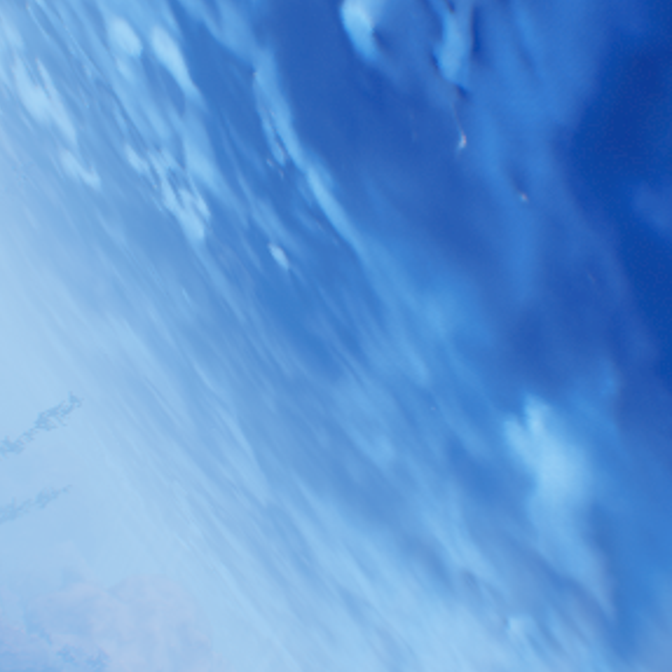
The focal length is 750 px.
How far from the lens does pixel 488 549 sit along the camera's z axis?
48.7 ft

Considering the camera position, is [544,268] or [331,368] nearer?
[544,268]

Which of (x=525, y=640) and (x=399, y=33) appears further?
(x=525, y=640)

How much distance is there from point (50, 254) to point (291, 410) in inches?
729

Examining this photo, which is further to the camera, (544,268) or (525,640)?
(525,640)

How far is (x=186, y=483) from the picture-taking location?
36.8 m

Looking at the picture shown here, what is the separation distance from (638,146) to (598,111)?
1.72 feet

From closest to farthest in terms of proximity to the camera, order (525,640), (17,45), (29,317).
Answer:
1. (525,640)
2. (17,45)
3. (29,317)

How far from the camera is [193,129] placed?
14975 mm

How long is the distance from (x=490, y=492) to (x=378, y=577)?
28.2 ft

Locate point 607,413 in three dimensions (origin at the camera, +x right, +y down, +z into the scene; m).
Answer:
(3.44, 1.04, 10.15)

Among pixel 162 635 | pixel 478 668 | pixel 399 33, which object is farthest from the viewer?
pixel 162 635

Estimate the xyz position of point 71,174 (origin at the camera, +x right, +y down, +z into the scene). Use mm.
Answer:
(-8487, -5076, 23252)

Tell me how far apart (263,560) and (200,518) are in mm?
8138

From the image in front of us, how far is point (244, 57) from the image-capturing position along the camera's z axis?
1218 centimetres

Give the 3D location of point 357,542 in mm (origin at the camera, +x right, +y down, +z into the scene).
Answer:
(480, 5803, 20816)

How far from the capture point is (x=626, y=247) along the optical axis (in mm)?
8524

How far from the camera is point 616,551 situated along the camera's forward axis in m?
11.6

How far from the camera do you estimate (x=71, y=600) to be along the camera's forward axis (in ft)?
99.8

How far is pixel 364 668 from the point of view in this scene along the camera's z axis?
1113 inches

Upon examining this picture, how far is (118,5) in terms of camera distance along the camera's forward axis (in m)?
14.6

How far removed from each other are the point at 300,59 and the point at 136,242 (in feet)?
39.3

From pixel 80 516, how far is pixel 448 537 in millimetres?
37430
